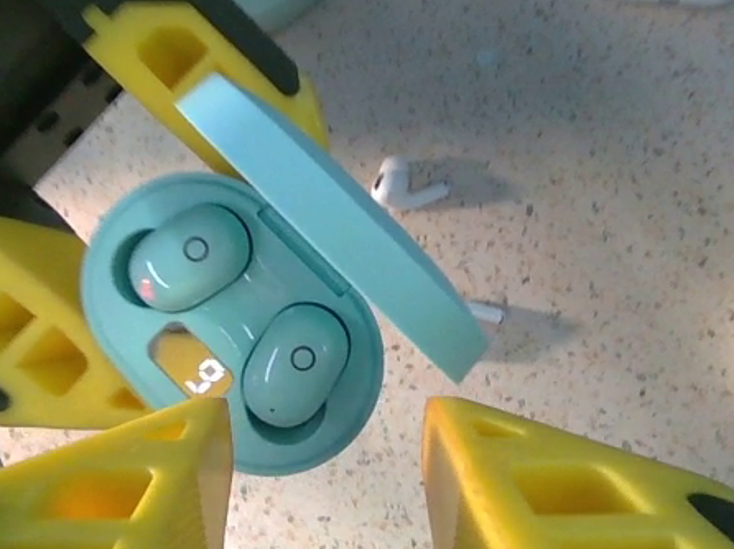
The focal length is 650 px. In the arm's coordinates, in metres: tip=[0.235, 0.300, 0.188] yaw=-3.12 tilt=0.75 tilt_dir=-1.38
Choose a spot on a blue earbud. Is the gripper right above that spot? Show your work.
Blue earbud: at (298, 360)
Going straight down, the gripper lands at: (343, 419)
Error right in the image ≈ -0.007 m
Error up in the image ≈ 0.010 m
Image right, in the arm's axes = (cos(yaw), sin(yaw)) = (cos(-3.12), sin(-3.12)) = (-1.000, -0.022)
Image up, in the arm's axes = (-sin(yaw), cos(yaw)) = (0.022, -1.000)
Move = error right × image right + error up × image up = -0.007 × (-1.000, -0.022) + 0.010 × (0.022, -1.000) = (0.007, -0.010) m
Target = tip + move = (0.235, 0.300) + (0.007, -0.010) = (0.242, 0.290) m
Distance to move = √(0.007² + (-0.010)²) = 0.012 m
Lined up (within 0.02 m)? 0.012 < 0.02, so yes
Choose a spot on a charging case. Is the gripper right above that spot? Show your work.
Charging case: at (331, 250)
Going straight down, the gripper lands at: (343, 419)
Error right in the image ≈ 0.003 m
Error up in the image ≈ 0.023 m
Image right, in the arm's axes = (cos(yaw), sin(yaw)) = (cos(-3.12), sin(-3.12)) = (-1.000, -0.022)
Image up, in the arm's axes = (-sin(yaw), cos(yaw)) = (0.022, -1.000)
Move = error right × image right + error up × image up = 0.003 × (-1.000, -0.022) + 0.023 × (0.022, -1.000) = (-0.002, -0.023) m
Target = tip + move = (0.235, 0.300) + (-0.002, -0.023) = (0.233, 0.277) m
Distance to move = √((-0.002)² + (-0.023)²) = 0.023 m
Lined up (within 0.02 m)? 0.023 ≥ 0.02, so no
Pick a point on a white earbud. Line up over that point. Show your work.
White earbud: at (392, 184)
Going straight down, the gripper lands at: (343, 419)
Error right in the image ≈ 0.003 m
Error up in the image ≈ 0.083 m
Image right, in the arm's axes = (cos(yaw), sin(yaw)) = (cos(-3.12), sin(-3.12)) = (-1.000, -0.022)
Image up, in the arm's axes = (-sin(yaw), cos(yaw)) = (0.022, -1.000)
Move = error right × image right + error up × image up = 0.003 × (-1.000, -0.022) + 0.083 × (0.022, -1.000) = (-0.001, -0.083) m
Target = tip + move = (0.235, 0.300) + (-0.001, -0.083) = (0.234, 0.217) m
Distance to move = √((-0.001)² + (-0.083)²) = 0.083 m
Lined up before moving (within 0.02 m)? 0.083 ≥ 0.02, so no
